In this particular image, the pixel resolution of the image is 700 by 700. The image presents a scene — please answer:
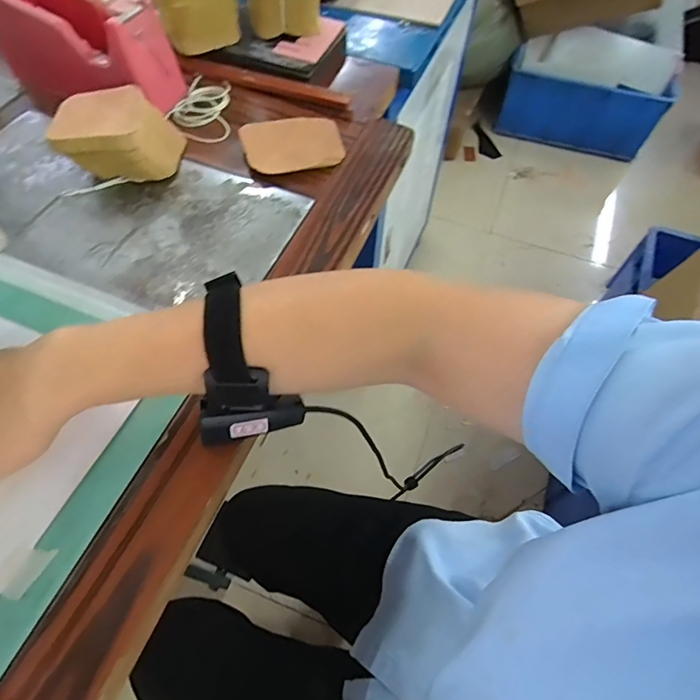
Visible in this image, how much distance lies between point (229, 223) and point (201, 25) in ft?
0.840

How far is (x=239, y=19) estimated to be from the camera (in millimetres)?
543

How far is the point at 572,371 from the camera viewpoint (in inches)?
8.53

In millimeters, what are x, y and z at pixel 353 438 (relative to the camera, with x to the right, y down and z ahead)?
(8, 206, 1069)

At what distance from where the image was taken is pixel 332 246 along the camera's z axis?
0.424 meters

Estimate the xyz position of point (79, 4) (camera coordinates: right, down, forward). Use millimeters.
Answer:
(-284, -364, 485)

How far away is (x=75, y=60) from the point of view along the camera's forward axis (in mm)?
470

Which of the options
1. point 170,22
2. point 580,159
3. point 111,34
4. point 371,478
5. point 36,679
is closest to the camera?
point 36,679

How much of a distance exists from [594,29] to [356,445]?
2.075m

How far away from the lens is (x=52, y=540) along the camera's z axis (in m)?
0.290

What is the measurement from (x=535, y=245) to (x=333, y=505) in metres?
1.253

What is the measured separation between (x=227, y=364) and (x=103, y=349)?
67mm

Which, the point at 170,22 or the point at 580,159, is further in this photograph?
the point at 580,159

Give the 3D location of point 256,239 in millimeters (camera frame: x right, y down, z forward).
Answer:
(-85, -100, 420)

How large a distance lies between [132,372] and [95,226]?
0.785 feet

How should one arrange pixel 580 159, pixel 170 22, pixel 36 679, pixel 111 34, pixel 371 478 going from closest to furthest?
pixel 36 679 → pixel 111 34 → pixel 170 22 → pixel 371 478 → pixel 580 159

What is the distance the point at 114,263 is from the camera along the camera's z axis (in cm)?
40.3

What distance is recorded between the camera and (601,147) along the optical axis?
2112 millimetres

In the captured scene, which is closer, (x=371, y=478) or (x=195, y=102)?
(x=195, y=102)

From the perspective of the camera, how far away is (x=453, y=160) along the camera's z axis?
1.677 m

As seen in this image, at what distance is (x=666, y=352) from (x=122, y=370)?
0.271 meters

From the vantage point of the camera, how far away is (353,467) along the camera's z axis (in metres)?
1.091

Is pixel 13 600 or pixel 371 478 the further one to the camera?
pixel 371 478
